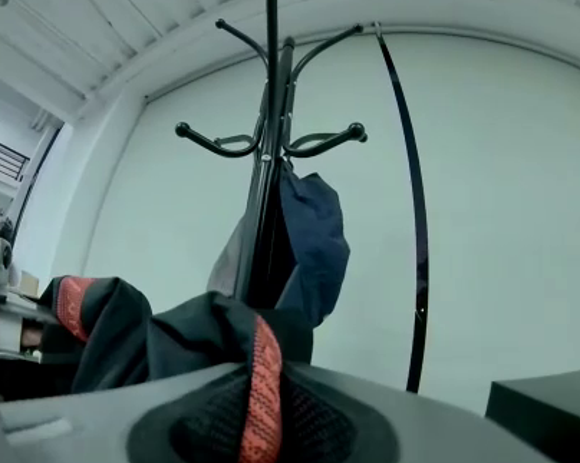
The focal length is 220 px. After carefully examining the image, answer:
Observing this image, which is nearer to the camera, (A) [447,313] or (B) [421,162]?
(A) [447,313]

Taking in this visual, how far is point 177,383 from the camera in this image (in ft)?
0.213

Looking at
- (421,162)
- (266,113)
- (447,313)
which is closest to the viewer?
(266,113)

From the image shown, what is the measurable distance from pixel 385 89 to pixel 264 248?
919 millimetres

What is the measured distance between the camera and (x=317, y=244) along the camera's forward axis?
0.205m

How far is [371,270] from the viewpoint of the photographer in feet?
1.883

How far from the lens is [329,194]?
26.5 cm

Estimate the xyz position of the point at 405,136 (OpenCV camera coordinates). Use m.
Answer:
(0.402, -0.331, 0.690)

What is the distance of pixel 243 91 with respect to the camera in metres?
1.048

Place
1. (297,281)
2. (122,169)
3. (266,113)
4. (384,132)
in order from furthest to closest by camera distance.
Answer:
(122,169) → (384,132) → (266,113) → (297,281)

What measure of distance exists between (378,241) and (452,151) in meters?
0.422

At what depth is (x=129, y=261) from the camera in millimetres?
868

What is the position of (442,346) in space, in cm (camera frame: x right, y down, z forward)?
(40.1, 28.5, 45.6)

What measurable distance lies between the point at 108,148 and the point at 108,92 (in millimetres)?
807

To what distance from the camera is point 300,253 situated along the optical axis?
20.0cm

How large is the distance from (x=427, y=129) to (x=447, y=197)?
0.892 feet

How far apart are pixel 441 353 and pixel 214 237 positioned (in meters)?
0.793

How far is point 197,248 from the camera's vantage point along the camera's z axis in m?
0.765

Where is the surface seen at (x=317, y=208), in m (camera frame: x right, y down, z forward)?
(0.031, -0.026, 0.241)

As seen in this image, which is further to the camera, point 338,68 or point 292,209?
point 338,68

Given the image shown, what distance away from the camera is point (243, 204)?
772 millimetres

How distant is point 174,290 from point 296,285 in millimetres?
721

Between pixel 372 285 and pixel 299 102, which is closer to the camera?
pixel 372 285
